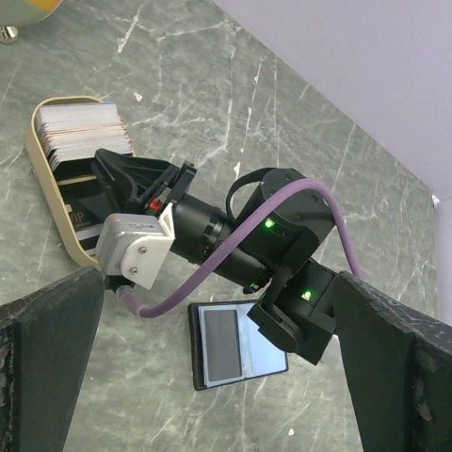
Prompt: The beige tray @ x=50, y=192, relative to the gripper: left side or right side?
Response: left

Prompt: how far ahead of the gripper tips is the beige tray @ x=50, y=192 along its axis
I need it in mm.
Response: 208 millimetres

